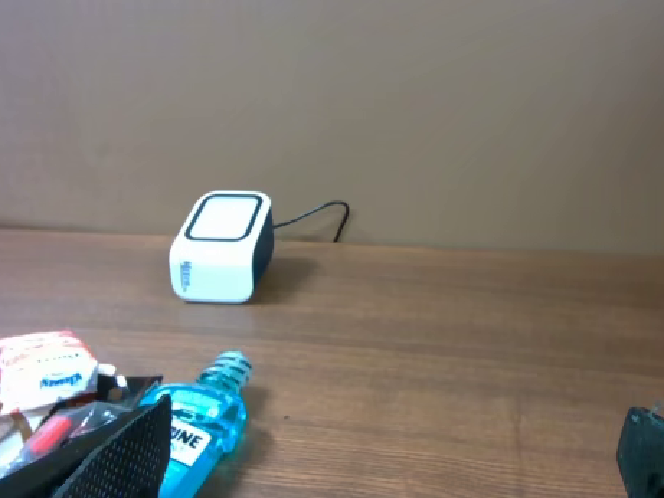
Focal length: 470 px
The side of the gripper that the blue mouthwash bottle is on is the left.
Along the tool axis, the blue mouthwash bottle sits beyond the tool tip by 16.6 cm.
